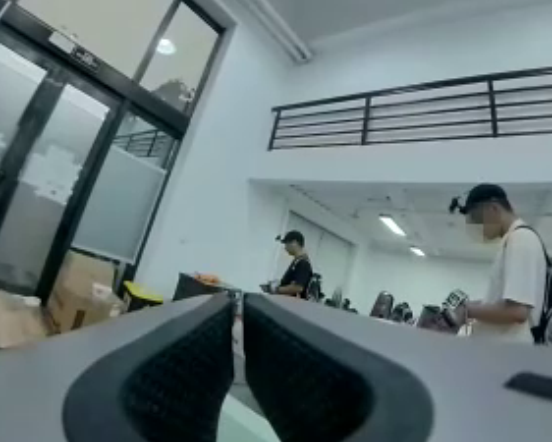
From the lens, point (197, 270) is about 363 cm away.
Looking through the camera, point (492, 59) is about 264 cm away.
The actual distance between point (46, 191) and point (492, 59) is close to 485 cm.
Relative to the camera, point (4, 114) sits at a depth of 188 cm.
